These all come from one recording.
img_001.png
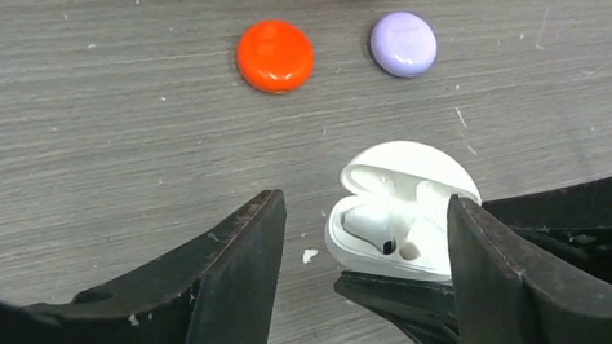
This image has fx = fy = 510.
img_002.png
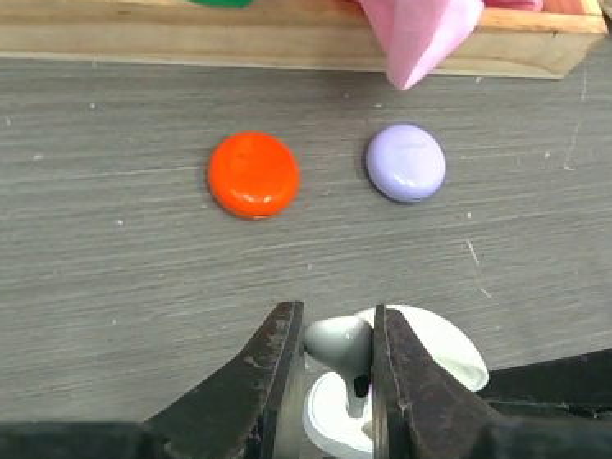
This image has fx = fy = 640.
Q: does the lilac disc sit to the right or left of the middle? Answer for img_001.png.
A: right
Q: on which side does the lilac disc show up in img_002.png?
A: right
